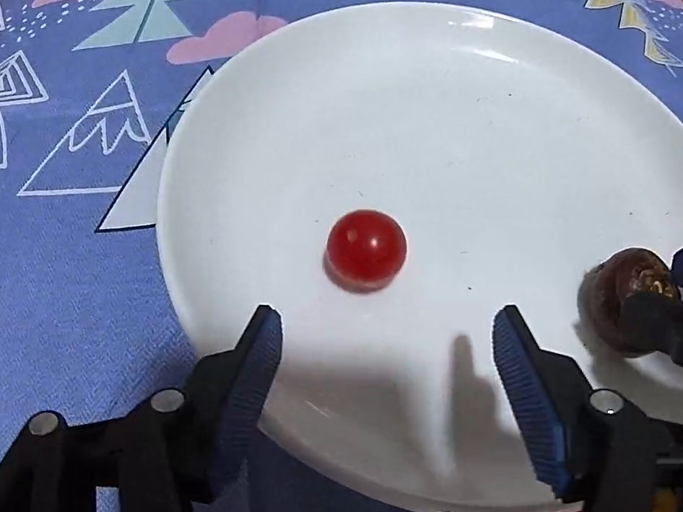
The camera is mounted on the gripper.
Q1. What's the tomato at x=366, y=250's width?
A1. 2.7cm

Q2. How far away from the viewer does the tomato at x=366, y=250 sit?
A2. 14.4cm

